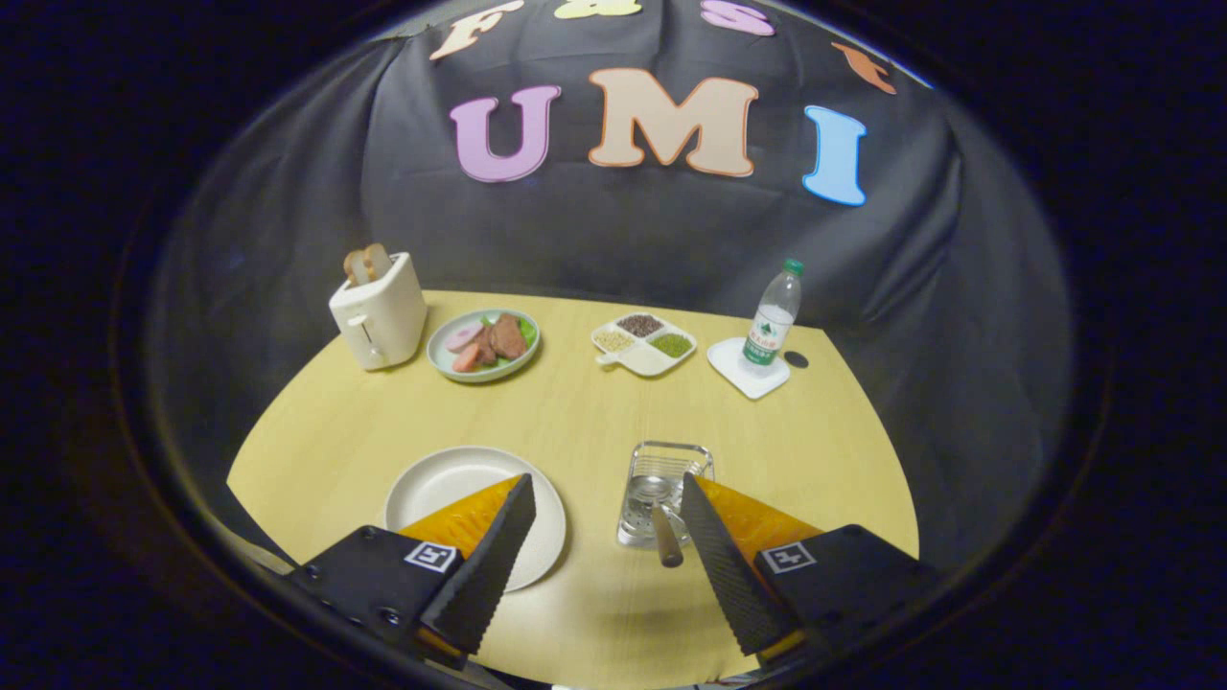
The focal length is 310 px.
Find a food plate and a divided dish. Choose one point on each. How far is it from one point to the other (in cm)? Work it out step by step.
Food plate: pixel (484, 343), depth ≈ 50.6 cm
Divided dish: pixel (643, 345), depth ≈ 54.5 cm
Offset in the image plane ≈ 27.4 cm
Depth offset = 54.5 − 50.6 = 3.9 cm
Total distance = √(offset in the image plane² + depth offset²) = √(27.4² + 3.9²) = 27.7 cm
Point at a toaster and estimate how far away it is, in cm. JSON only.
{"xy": [377, 310], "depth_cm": 40.2}
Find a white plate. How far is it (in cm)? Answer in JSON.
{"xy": [451, 489], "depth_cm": 30.3}
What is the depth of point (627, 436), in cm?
40.5
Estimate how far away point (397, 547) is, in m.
0.056
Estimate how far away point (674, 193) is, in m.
0.550
